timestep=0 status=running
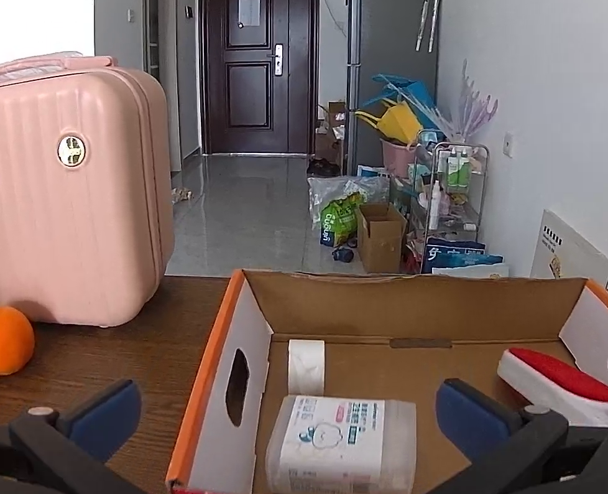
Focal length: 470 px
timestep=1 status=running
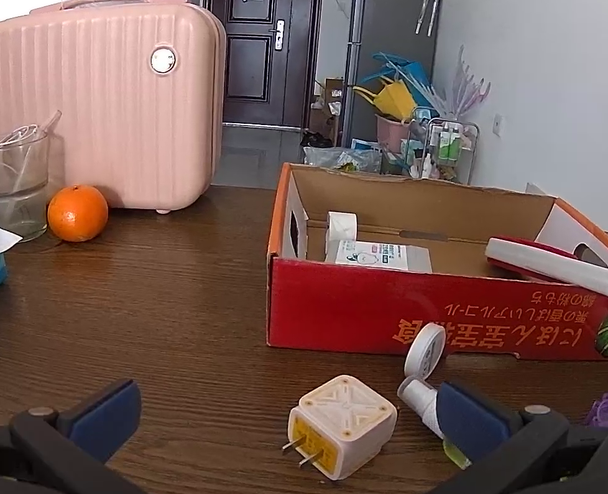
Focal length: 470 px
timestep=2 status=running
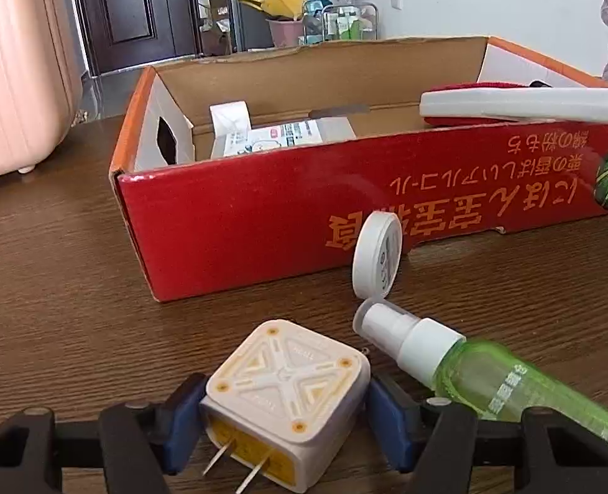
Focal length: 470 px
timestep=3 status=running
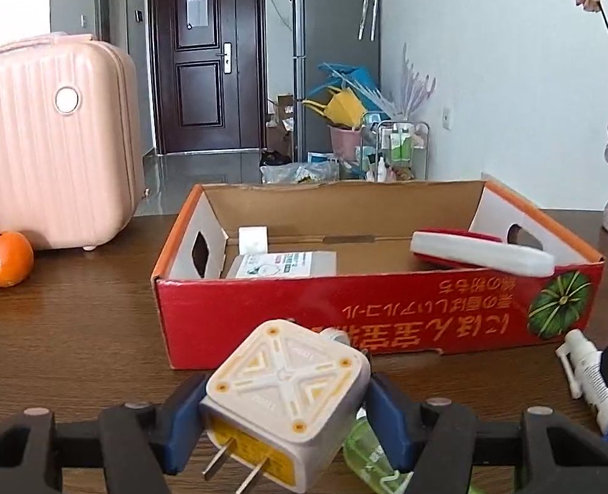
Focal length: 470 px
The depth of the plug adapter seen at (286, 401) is 127 mm.
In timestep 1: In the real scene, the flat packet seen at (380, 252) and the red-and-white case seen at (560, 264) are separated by 146 mm, point to point.
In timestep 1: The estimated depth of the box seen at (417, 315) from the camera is 305 mm.
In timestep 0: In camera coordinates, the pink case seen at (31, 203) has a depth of 349 mm.
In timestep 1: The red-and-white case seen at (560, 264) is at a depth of 317 mm.
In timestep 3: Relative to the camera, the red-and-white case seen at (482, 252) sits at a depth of 300 mm.
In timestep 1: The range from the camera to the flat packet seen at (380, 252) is 374 mm.
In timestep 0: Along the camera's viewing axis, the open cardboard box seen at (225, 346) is 295 mm out.
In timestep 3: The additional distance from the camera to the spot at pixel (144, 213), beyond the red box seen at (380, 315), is 2735 mm.
